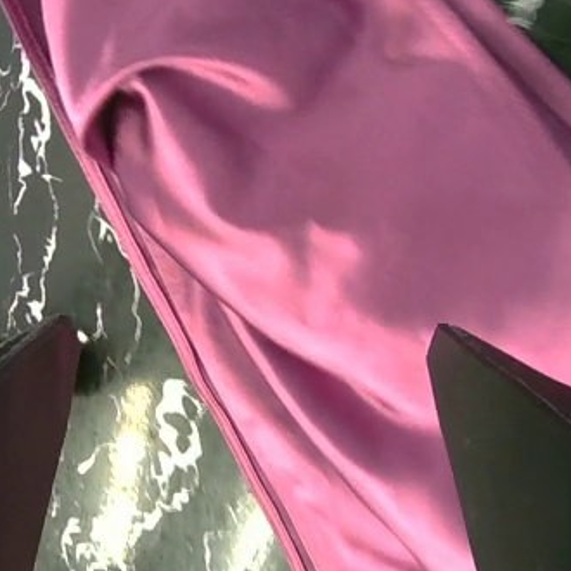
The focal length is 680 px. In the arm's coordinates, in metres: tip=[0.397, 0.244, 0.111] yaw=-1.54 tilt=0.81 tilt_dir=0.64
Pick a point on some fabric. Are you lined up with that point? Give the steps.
Fabric: at (336, 161)
Going straight down, the gripper lands at: (351, 277)
Gap right in the picture ≈ -0.009 m
Gap up in the picture ≈ 0.032 m
Picture right, in the arm's axes = (cos(yaw), sin(yaw)) = (cos(-1.54), sin(-1.54)) = (0.031, -1.000)
Picture up, in the arm's axes = (-sin(yaw), cos(yaw)) = (1.000, 0.031)
Move = gap right * picture right + gap up * picture up = -0.009 * (0.031, -1.000) + 0.032 * (1.000, 0.031) = (0.032, 0.010) m
Goal = tip + move = (0.397, 0.244) + (0.032, 0.010) = (0.429, 0.254) m
Length of the move = sqrt(0.032^2 + 0.010^2) = 0.034 m
Lined up (within 0.02 m)? 0.034 >= 0.02, so no
